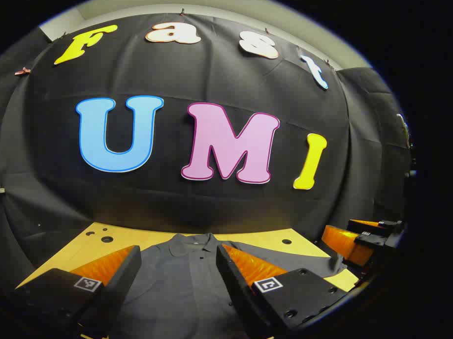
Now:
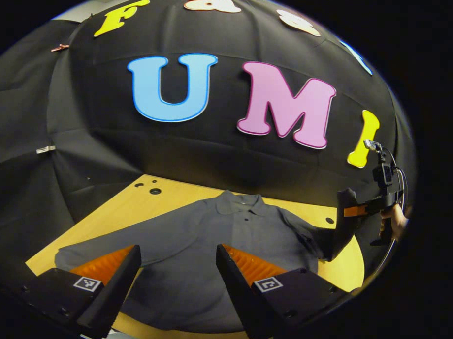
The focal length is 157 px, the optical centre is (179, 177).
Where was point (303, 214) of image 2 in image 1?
[257, 242]
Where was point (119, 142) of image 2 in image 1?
[66, 189]
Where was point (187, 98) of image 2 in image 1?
[131, 146]
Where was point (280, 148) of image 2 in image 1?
[224, 189]
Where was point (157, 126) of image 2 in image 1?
[103, 176]
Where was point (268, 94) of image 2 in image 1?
[211, 137]
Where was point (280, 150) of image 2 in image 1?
[224, 191]
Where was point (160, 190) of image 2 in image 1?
[112, 238]
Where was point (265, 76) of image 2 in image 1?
[208, 119]
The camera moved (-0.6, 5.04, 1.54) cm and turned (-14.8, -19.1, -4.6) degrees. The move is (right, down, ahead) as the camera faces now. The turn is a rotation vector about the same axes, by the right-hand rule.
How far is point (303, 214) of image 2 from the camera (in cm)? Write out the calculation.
Match in image 1: (257, 242)
Lens distortion: too large to triangulate
Estimated depth ≈ 52.1 cm
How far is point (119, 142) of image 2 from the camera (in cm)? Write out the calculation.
Match in image 1: (66, 189)
Lens distortion: too large to triangulate
Estimated depth ≈ 71.6 cm
